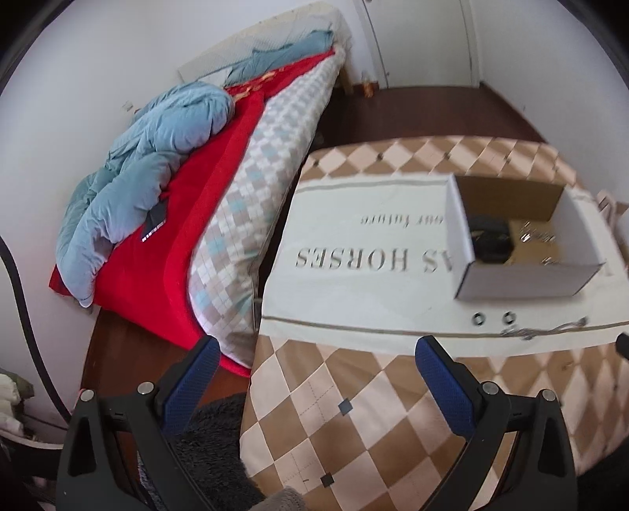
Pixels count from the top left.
1. Report the point-to-point distance between the point at (413, 225) and the point at (260, 466). I need it in centimeters.
Approx. 34.2 centimeters
2. What's nearer the camera in this picture, the open white cardboard box at (515, 281) or the bed at (220, 184)?
The open white cardboard box
3. For this image, is the camera closer to the dark fluffy seat at (211, 443) or not, when compared with the point at (328, 175)? True or false?
True
4. what is distance of the point at (413, 225) to the camera
I need it in centimeters.
Approx. 28.9 centimeters
5. Say the depth of the point at (343, 331). I need it in centimeters.
Approx. 24.7 centimeters
6. Can you tell how far the point at (455, 420) is from the camera in centimeters?
Approx. 6.3 centimeters
7. is the camera less than 64 centimeters away from the point at (316, 158)
True or false?
True
8. Is the point at (260, 466) more distant from the camera than 8 centimeters? True or false?
True
